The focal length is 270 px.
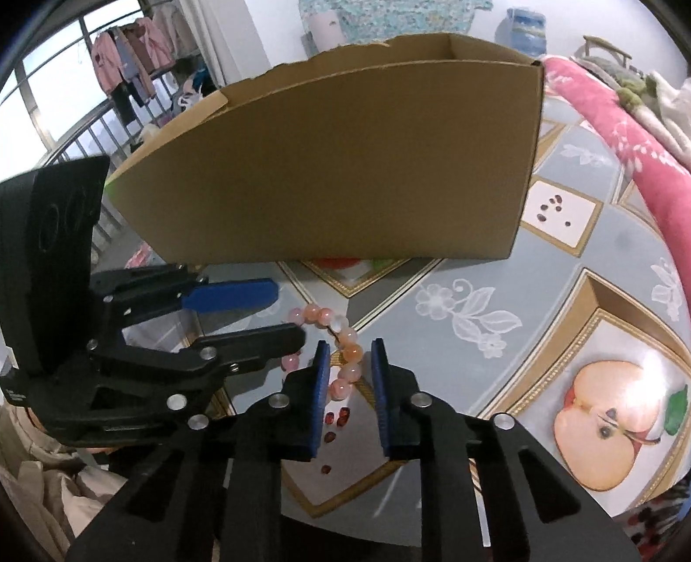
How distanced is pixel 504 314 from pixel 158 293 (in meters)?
0.196

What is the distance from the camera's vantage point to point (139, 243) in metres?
0.269

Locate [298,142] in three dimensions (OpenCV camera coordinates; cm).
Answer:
(-2.1, -5.9, 10.3)

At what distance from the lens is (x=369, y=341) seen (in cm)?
13.8

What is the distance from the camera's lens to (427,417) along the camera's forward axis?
6.7 cm

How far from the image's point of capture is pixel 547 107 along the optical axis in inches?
8.97

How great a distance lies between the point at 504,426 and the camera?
6.0 centimetres

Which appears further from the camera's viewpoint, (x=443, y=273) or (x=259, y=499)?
(x=443, y=273)

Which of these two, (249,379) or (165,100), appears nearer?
(249,379)

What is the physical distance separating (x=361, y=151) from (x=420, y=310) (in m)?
0.087

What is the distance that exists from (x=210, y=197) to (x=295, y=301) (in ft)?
0.274

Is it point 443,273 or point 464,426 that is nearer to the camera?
point 464,426

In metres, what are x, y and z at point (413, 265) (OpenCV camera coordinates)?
(0.041, -0.009, 0.159)

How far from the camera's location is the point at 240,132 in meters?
0.099

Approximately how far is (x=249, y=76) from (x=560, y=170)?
1741mm

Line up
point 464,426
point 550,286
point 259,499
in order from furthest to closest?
point 550,286 → point 464,426 → point 259,499

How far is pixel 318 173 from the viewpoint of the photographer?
11.7 centimetres

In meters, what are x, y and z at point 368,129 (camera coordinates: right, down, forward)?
(0.009, -0.059, 0.094)

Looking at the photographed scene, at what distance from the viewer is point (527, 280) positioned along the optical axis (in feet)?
0.422

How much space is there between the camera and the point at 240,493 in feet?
0.131

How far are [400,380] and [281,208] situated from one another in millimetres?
106

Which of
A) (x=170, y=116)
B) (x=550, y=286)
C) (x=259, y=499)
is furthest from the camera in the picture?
(x=170, y=116)

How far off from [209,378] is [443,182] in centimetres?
13.1
